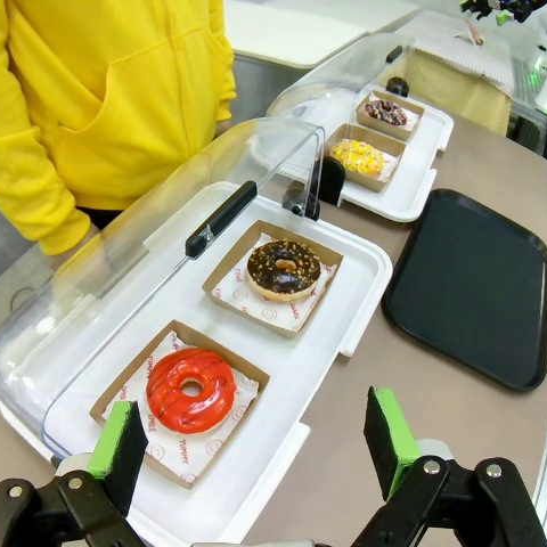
Pushing it toward the image centre, which direction does the black tray located at 468,291 go: left or right?
left
If you tore the picture into two strips with a vertical tear separating the red-iced donut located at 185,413 from the bright yellow hoodie, which strip would the red-iced donut be on, the left or right strip?
right
After turning this image 90 degrees to the left, is the bright yellow hoodie in the bottom or top half?
bottom
In a NumPy image array indexed as img[row, col] with row 0 at the top, is the row index of the bright yellow hoodie smaller than that of the red-iced donut?
yes
Which side, left or right, should the arm veer to deliberately nudge the red-iced donut?
left
